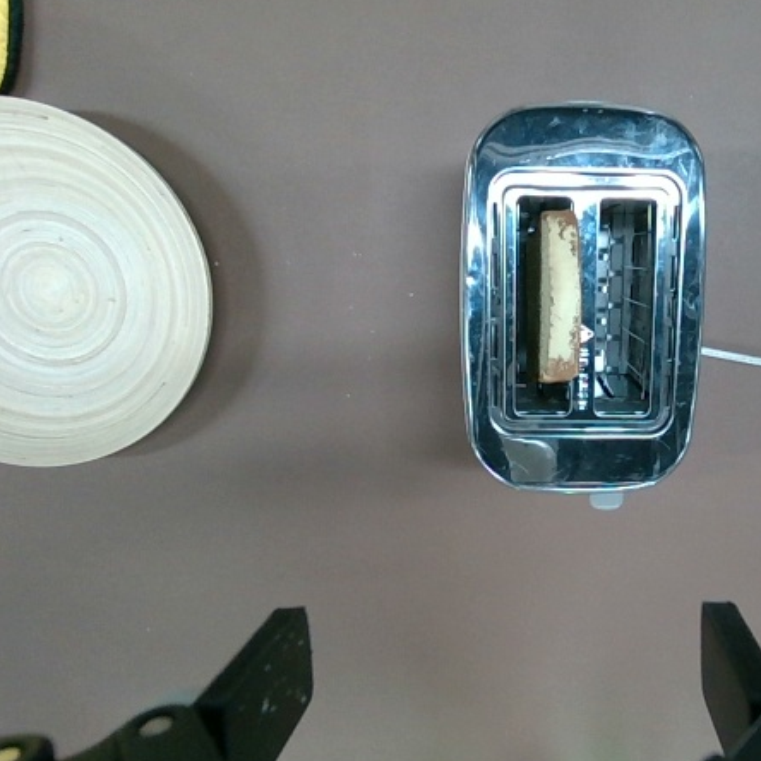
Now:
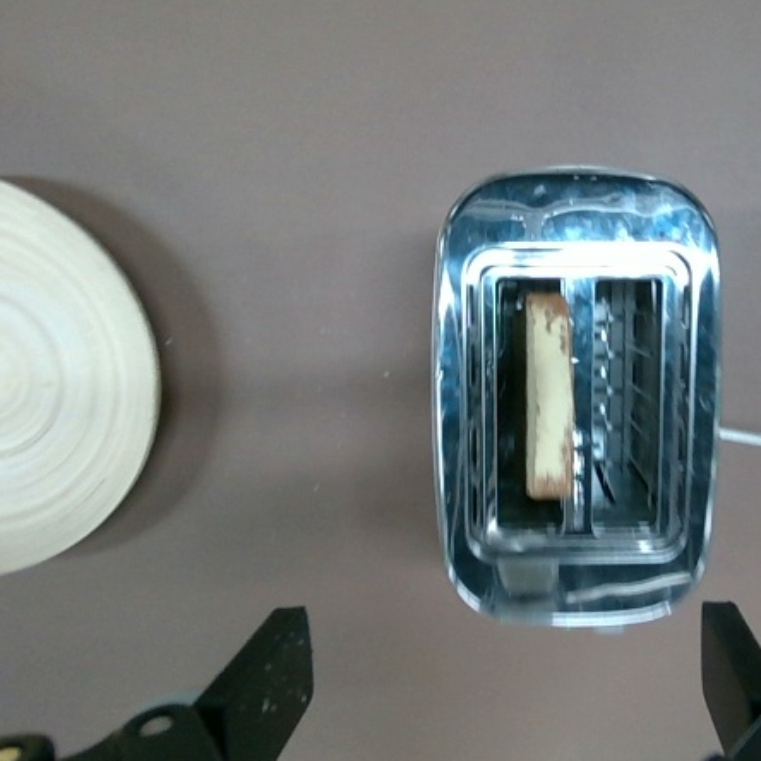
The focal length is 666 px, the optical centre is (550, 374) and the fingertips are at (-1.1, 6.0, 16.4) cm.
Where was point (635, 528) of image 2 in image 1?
[630, 412]
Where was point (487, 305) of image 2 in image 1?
[508, 221]
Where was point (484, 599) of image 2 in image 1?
[502, 470]
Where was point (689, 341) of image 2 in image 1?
[679, 253]
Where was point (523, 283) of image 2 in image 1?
[539, 203]
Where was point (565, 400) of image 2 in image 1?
[574, 294]
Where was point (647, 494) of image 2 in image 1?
[640, 392]
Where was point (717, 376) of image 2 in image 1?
[702, 283]
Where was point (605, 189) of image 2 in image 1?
[610, 121]
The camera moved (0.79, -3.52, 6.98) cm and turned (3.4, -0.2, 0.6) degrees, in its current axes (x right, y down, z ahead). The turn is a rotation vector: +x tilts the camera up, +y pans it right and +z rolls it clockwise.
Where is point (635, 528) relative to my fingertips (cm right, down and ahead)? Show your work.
Same point in image 1: (630, 412)
Lens distortion: small
Without the rotation = (630, 412) rotated by (-3.4, 0.2, -0.6) degrees = (633, 451)
Shift in y = 451 - 528 = -77 px
Pixels from centre = 451 - 374 = 77 px
Depth = (focal length · move down - pixels from centre · move ahead) / shift = (666 · (-3.52) - 77 · 6.98) / (-77) = (-2344.32 - 537.46) / (-77) = -2881.78 / (-77) = 37.4 cm
Right of the camera = (x - centre x) · depth / focal length = (635 - 550) · 37.4 / 666 = 4.8 cm
Down from the camera = (y - centre y) · depth / focal length = (528 - 374) · 37.4 / 666 = 8.6 cm
From the fingertips = (right, down, depth) - fingertips = (4.8, 8.6, 37.4) - (-1.1, 6.0, 16.4) = (5.9, 2.6, 21.0) cm
Between the fingers? no
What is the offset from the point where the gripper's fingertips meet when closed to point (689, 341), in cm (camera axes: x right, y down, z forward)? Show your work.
Same point in image 1: (679, 253)
Lens distortion: small
Without the rotation = (679, 253) rotated by (-3.4, 0.2, -0.6) degrees = (679, 292)
Shift in y = 292 - 341 = -49 px
Pixels from centre = 292 - 374 = -82 px
Depth = (focal length · move down - pixels from centre · move ahead) / shift = (666 · (-3.52) - (-82) · 6.98) / (-49) = (-2344.32 - (-572.36)) / (-49) = -1771.96 / (-49) = 36.2 cm
Right of the camera = (x - centre x) · depth / focal length = (689 - 550) · 36.2 / 666 = 7.6 cm
Down from the camera = (y - centre y) · depth / focal length = (341 - 374) · 36.2 / 666 = -1.8 cm
From the fingertips = (right, down, depth) - fingertips = (7.6, -1.8, 36.2) - (-1.1, 6.0, 16.4) = (8.7, -7.8, 19.8) cm
Between the fingers? no
